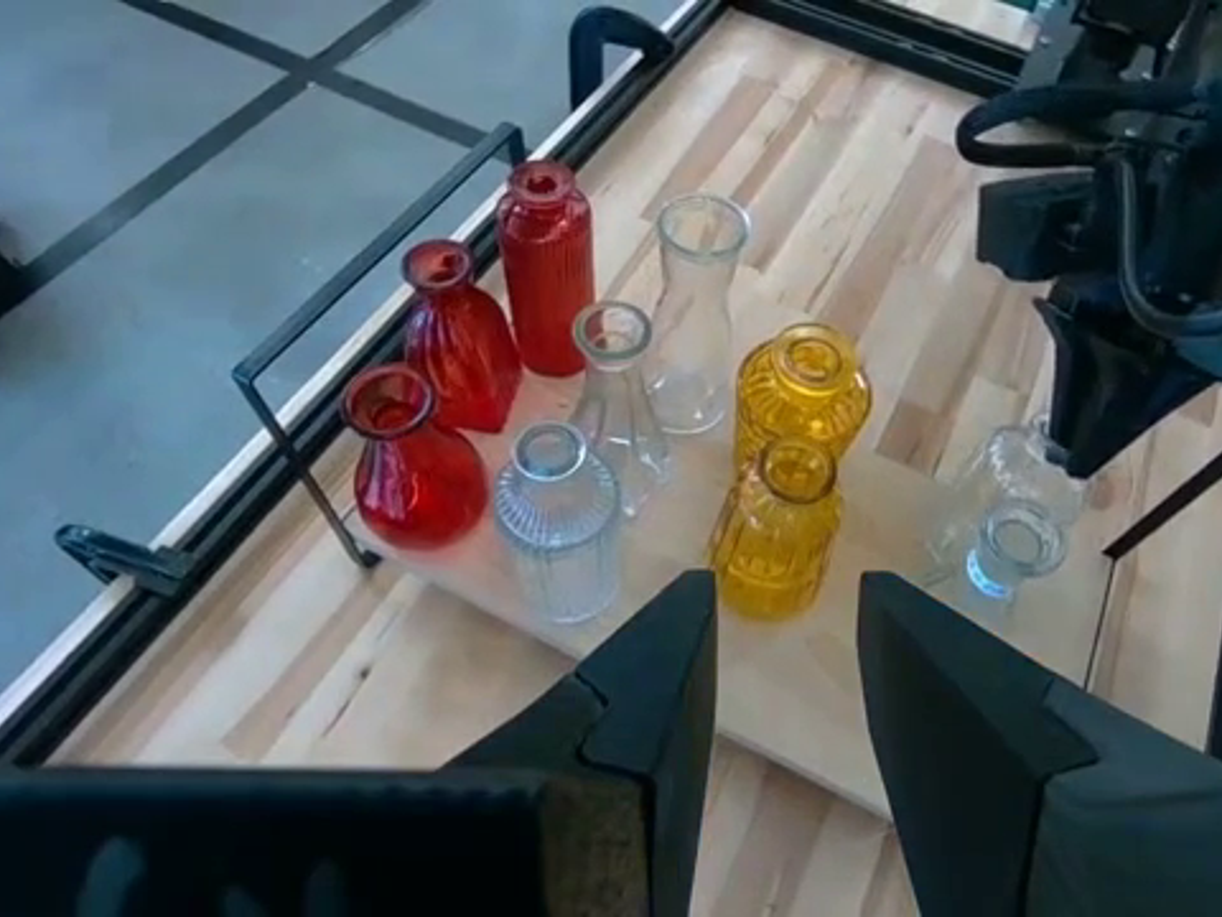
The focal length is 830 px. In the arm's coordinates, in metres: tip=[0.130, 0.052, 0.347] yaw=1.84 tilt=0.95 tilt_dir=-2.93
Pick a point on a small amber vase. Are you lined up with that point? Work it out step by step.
Small amber vase: at (782, 505)
Going straight down, the gripper lands at: (684, 912)
Offset right in the picture ≈ 0.034 m
Offset up in the picture ≈ 0.149 m
Picture right, in the arm's axes = (cos(yaw), sin(yaw)) = (cos(1.84), sin(1.84)) = (-0.266, 0.964)
Picture up, in the arm's axes = (-sin(yaw), cos(yaw)) = (-0.964, -0.266)
Move = offset right × picture right + offset up × picture up = 0.034 × (-0.266, 0.964) + 0.149 × (-0.964, -0.266) = (-0.153, -0.007) m
Target = tip + move = (0.130, 0.052) + (-0.153, -0.007) = (-0.023, 0.045) m
Distance to move = √((-0.153)² + (-0.007)²) = 0.153 m
Lined up (within 0.02 m)? 0.153 ≥ 0.02, so no
